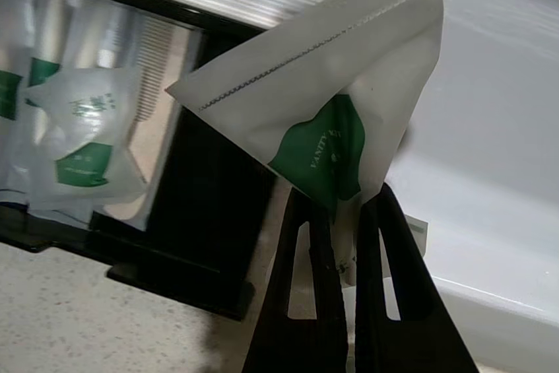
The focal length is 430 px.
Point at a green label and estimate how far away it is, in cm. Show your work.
Location: (80, 169)
Endpoints: (55, 162), (107, 165)
Size in the image = sqrt((107 - 55)**2 + (165 - 162)**2) = 52 px
Actual size ~ 2.8 cm
Depth = focal length * actual size / size in the image = 430 * 2.8 / 52 = 23.2 cm
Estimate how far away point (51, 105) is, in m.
0.248
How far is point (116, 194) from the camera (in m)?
0.267
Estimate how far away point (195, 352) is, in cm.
30.9
